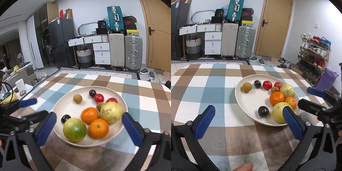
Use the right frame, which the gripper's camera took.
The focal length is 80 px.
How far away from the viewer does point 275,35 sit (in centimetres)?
196.2

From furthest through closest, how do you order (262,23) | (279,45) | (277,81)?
(279,45) > (262,23) > (277,81)

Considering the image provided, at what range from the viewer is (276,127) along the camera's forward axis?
17.0cm

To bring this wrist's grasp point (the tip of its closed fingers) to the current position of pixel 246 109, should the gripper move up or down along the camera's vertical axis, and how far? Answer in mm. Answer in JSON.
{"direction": "down", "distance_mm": 29}

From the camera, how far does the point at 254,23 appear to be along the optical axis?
1.609 m

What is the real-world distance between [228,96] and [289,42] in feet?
8.338

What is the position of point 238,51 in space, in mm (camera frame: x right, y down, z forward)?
(-343, -696, 1506)

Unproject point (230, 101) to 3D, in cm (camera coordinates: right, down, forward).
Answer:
(-6.7, 4.2, 20.3)

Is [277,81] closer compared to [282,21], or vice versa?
[277,81]

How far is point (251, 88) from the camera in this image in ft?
0.771

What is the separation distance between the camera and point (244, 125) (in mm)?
159

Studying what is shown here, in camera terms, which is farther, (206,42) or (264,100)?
(206,42)

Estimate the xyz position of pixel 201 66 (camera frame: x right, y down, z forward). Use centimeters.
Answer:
(-24.7, -8.4, 29.9)

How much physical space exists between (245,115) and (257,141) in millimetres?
69

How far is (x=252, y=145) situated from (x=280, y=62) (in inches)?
87.98

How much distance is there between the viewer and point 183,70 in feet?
0.797

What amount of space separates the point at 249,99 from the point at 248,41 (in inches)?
59.22

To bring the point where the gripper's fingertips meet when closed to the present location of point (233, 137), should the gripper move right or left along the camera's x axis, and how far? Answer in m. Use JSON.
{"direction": "left", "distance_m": 0.030}

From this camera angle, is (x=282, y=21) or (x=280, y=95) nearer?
(x=280, y=95)

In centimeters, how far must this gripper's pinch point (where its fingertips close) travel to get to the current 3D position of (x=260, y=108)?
5.6

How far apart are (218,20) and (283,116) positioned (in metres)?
1.741

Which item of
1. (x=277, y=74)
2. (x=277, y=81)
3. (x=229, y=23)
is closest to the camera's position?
(x=277, y=81)

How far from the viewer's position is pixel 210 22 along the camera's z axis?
3.404 ft

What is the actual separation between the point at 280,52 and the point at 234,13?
5.983ft

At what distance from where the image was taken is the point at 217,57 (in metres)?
1.462

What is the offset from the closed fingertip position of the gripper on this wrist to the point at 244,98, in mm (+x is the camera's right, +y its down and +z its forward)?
(-20, 6, 85)

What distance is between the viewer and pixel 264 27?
5.695 ft
